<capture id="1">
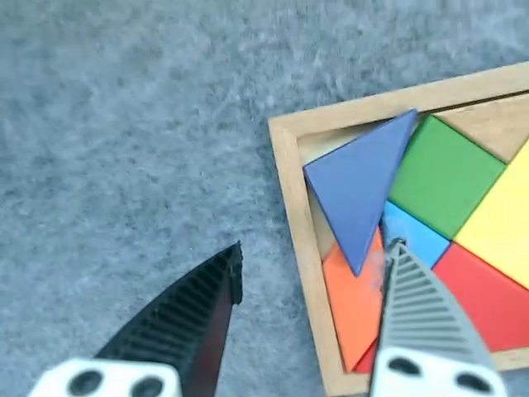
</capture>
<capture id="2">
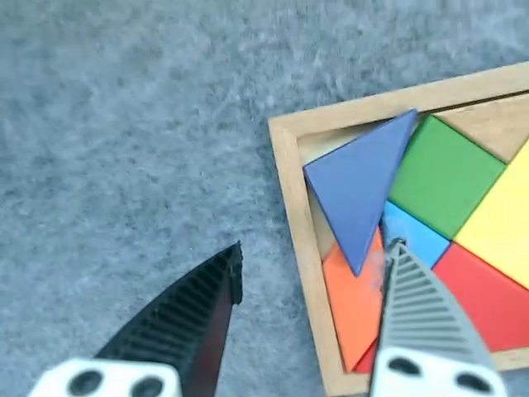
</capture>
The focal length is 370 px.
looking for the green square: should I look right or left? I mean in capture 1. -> right
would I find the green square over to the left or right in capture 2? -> right
